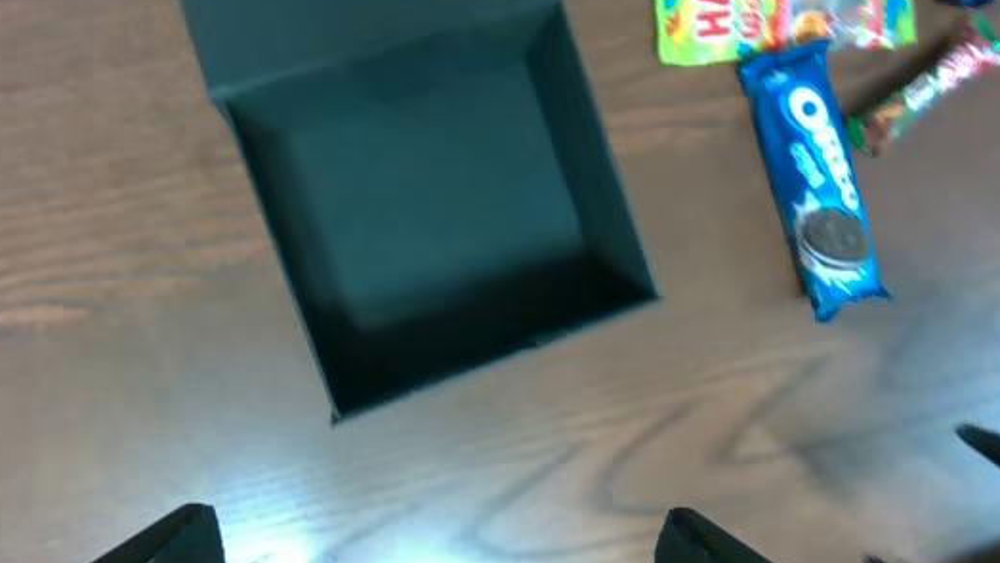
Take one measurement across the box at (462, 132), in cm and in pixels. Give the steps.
True span ≈ 21.1 cm
Opposite edges: (258, 197), (589, 93)
Span in pixels = √((589 - 258)² + (197 - 93)²) = 347 px
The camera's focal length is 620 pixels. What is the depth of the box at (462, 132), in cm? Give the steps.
Depth = focal length · true span / span in pixels = 620 · 21.1 / 347 = 37.7 cm
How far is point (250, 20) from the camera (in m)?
0.318
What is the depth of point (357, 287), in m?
0.406
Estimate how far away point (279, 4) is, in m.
0.321
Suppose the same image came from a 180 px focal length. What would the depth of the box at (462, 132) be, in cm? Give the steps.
Depth = focal length · true span / span in pixels = 180 · 21.1 / 347 = 10.9 cm
